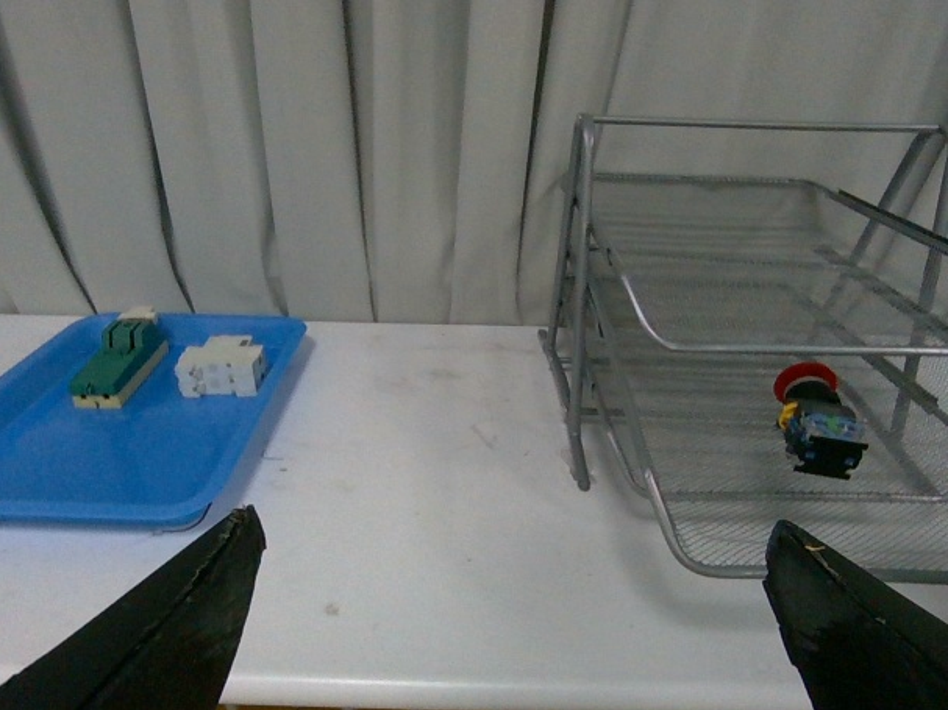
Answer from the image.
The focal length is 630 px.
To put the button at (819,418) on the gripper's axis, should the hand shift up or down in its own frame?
It's down.
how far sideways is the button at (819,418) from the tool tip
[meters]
Probably 0.212 m right.
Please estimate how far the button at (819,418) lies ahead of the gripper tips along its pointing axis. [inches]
Approx. 9.0 in.
